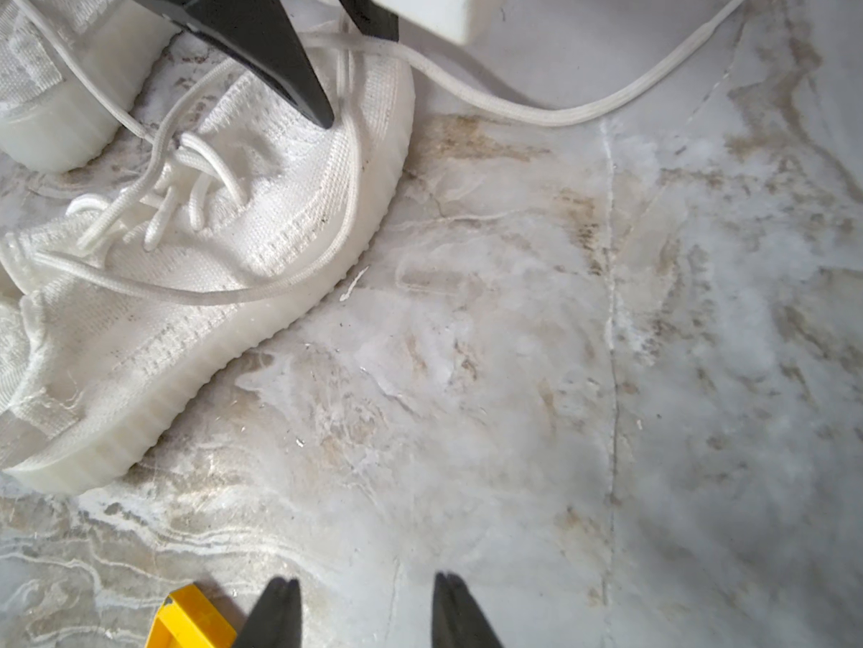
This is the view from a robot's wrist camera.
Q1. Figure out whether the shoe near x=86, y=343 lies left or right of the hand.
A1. left

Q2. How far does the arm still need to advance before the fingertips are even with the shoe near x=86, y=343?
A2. approx. 9.1 cm

